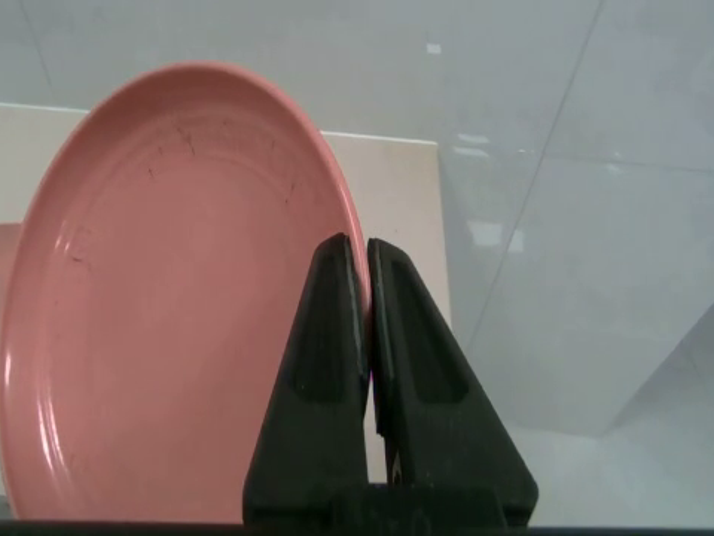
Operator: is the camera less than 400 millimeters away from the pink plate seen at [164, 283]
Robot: yes
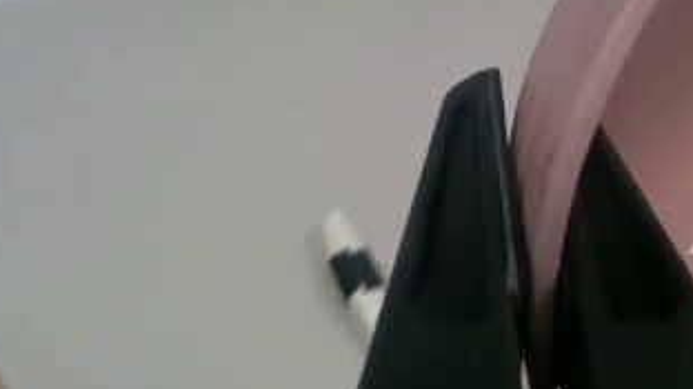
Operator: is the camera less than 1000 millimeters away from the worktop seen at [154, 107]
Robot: yes
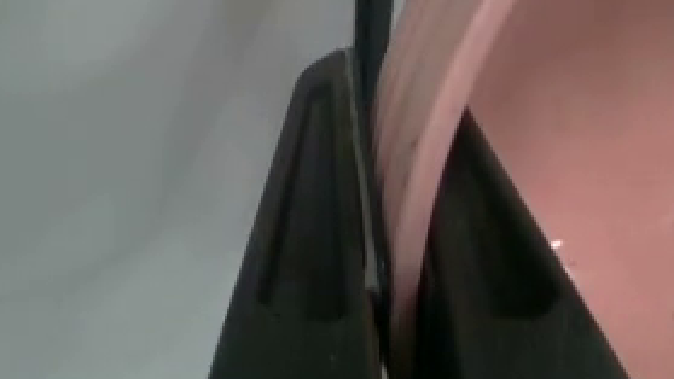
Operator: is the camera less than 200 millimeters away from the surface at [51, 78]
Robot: yes
